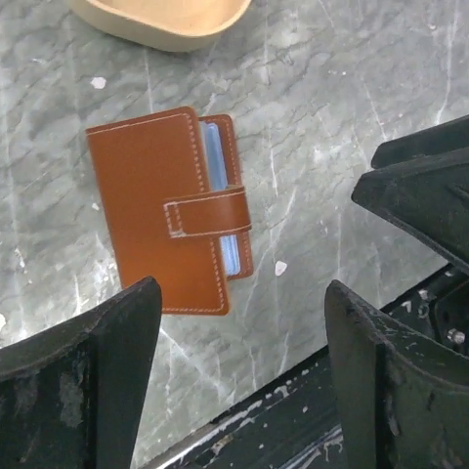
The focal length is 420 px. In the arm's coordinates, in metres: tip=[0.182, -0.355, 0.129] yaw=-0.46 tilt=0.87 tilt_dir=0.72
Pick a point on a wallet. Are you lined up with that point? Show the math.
Wallet: pixel (166, 161)
Where the gripper would land if lowered vertically: (190, 257)
Error right in the picture ≈ -0.011 m
Error up in the picture ≈ 0.047 m
Picture right, in the arm's axes = (cos(yaw), sin(yaw)) = (cos(-0.46), sin(-0.46)) = (0.896, -0.444)
Picture up, in the arm's axes = (-sin(yaw), cos(yaw)) = (0.444, 0.896)
Move = error right * picture right + error up * picture up = -0.011 * (0.896, -0.444) + 0.047 * (0.444, 0.896) = (0.011, 0.047) m
Goal = tip + move = (0.182, -0.355) + (0.011, 0.047) = (0.193, -0.308) m
Length of the move = sqrt(0.011^2 + 0.047^2) = 0.048 m
Lined up (within 0.02 m)? 0.048 >= 0.02, so no
